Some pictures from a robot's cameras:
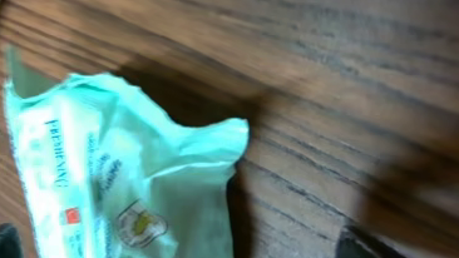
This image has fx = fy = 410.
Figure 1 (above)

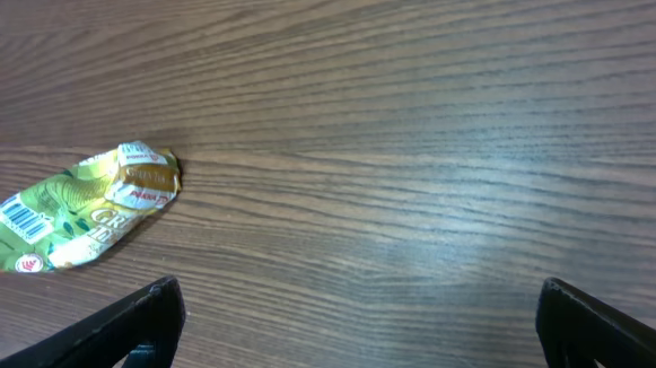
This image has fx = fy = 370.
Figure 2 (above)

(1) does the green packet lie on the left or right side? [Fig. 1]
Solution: Left.
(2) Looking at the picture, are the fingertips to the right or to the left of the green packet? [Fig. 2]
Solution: Right.
